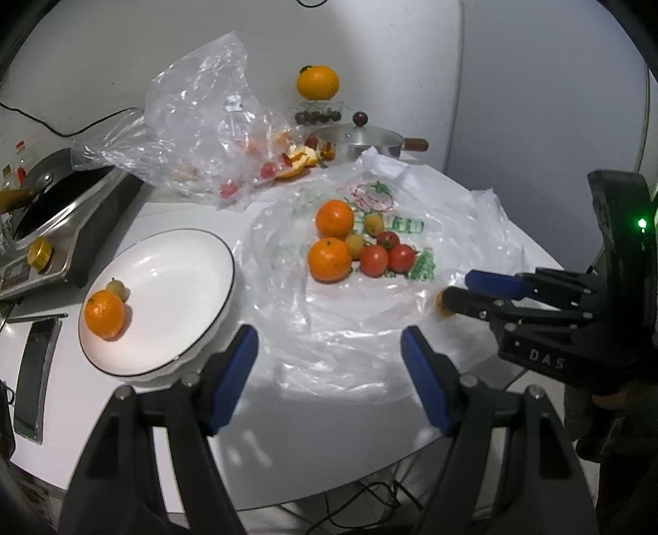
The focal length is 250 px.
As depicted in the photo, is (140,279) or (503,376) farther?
(140,279)

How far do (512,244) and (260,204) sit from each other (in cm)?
35.3

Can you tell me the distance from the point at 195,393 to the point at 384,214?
0.966ft

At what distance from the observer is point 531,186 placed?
1.261ft

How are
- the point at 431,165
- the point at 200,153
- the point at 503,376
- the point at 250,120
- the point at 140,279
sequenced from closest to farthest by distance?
the point at 503,376 → the point at 140,279 → the point at 200,153 → the point at 250,120 → the point at 431,165

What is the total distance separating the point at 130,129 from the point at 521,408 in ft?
2.028

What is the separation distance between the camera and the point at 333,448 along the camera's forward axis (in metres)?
0.127

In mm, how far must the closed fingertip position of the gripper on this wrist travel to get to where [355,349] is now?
63

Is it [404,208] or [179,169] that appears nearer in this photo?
[404,208]

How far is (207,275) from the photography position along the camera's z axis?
227mm

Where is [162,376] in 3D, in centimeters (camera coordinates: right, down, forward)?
(-12.8, 8.6, 15.2)

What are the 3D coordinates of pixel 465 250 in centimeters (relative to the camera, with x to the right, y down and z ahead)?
(16.6, -1.9, 26.9)

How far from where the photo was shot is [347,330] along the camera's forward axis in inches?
7.72

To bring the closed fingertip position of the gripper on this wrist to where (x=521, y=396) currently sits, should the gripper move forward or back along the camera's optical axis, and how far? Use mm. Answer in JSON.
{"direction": "back", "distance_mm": 71}

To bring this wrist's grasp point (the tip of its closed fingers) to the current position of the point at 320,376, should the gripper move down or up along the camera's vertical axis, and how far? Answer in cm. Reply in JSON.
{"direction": "down", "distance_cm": 4.3}

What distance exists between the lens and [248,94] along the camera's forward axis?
32.7cm

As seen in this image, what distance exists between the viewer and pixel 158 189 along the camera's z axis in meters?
0.422

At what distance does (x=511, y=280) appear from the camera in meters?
0.153

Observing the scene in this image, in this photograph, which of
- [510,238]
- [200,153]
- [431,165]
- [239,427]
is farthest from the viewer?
[431,165]

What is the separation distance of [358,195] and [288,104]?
0.439 m

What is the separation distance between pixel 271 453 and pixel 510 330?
0.505 ft

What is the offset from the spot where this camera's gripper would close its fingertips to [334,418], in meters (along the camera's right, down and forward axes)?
(0.006, 0.064, 0.012)

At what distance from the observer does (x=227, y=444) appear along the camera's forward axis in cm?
12.4

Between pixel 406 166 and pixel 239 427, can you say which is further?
pixel 406 166

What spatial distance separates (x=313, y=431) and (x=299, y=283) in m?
0.133

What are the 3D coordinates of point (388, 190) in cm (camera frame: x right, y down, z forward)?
(7.9, -9.6, 30.6)

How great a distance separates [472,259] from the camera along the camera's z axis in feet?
0.841
